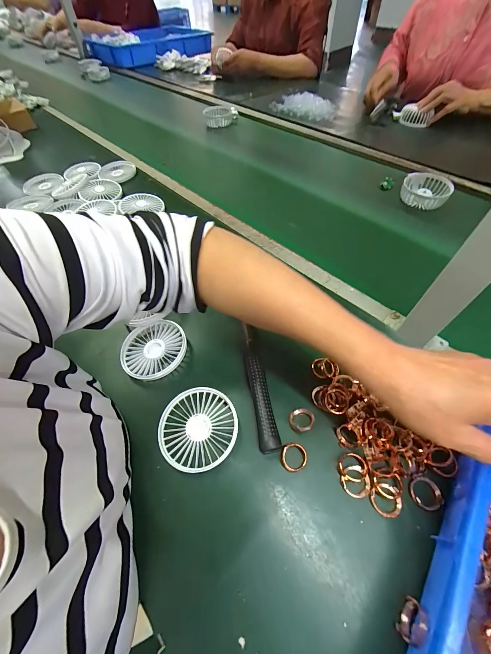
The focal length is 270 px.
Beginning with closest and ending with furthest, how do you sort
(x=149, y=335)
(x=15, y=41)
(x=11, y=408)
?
(x=11, y=408) → (x=149, y=335) → (x=15, y=41)

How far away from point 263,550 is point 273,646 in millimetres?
60

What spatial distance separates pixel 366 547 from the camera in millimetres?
247

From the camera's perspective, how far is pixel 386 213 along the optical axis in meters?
0.540

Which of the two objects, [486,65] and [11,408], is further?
[486,65]

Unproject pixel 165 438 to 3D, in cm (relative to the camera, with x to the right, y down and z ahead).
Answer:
(-9.0, 12.6, 30.2)

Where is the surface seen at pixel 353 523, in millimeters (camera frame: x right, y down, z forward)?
(104, 190, 258)

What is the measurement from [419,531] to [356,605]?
8.6 cm

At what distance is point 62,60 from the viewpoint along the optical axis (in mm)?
1130

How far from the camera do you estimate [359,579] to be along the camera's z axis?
23.5cm

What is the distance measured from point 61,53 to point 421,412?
1769 mm

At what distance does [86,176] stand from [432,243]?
0.732 m

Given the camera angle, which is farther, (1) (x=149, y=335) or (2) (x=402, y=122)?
(2) (x=402, y=122)

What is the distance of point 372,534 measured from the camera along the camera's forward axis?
0.251m

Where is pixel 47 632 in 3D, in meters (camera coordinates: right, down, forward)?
(-0.114, 0.176, 0.154)

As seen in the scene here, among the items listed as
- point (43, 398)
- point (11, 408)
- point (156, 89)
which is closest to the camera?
point (11, 408)

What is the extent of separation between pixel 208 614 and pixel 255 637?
0.140 feet

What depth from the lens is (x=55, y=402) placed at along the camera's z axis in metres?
0.207

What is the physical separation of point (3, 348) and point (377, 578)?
34.7cm

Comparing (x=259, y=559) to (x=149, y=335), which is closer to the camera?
(x=259, y=559)

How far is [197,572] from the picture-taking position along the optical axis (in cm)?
24.7

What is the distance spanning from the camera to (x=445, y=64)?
0.813 m

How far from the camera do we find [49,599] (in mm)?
159
